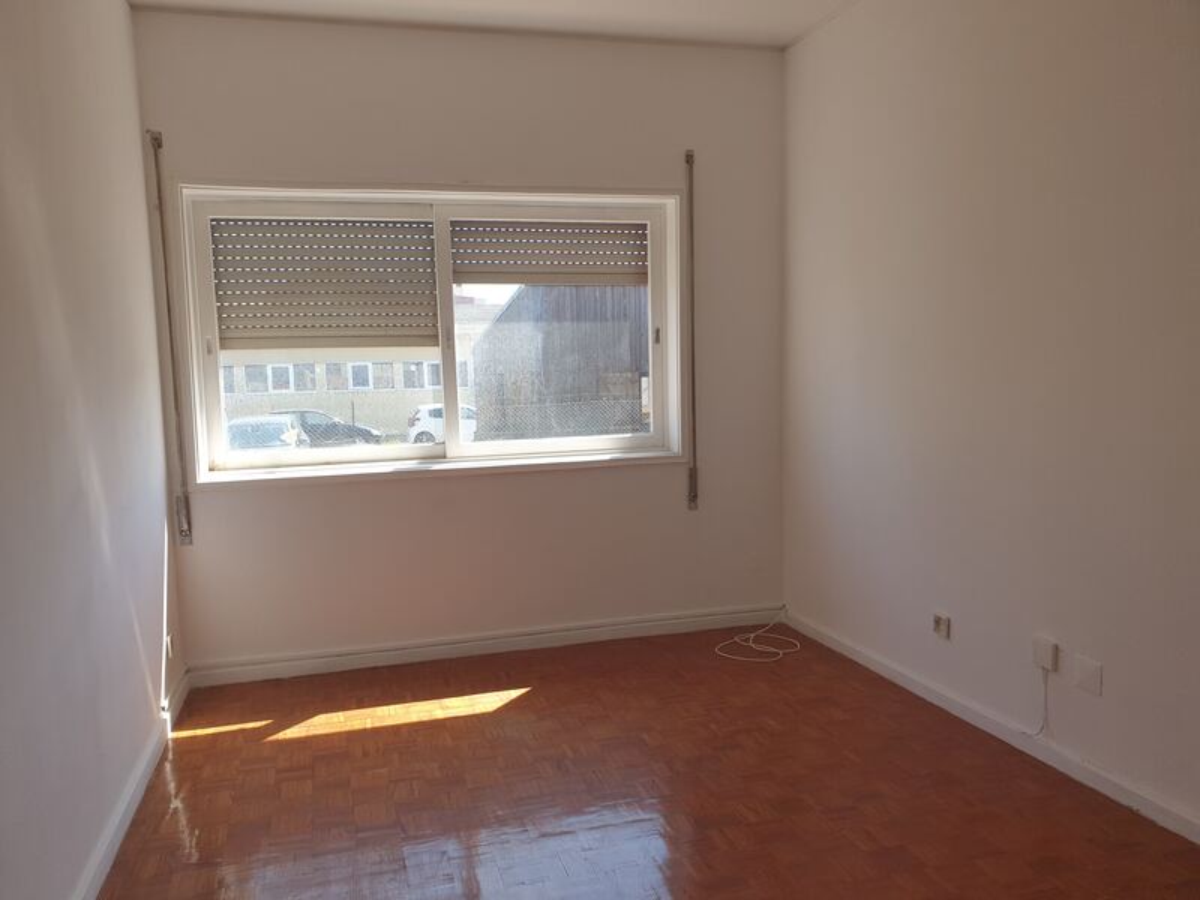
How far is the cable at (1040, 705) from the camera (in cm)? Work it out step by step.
Edges: (1043, 668), (1039, 736)
Physical span ≈ 21.6 cm
Apparent span = sqrt((1043 - 1039)^2 + (736 - 668)^2) = 68 px
Focal length ≈ 900 px
Distance = focal length * physical span / apparent span = 900 * 21.6 / 68 = 285.9 cm
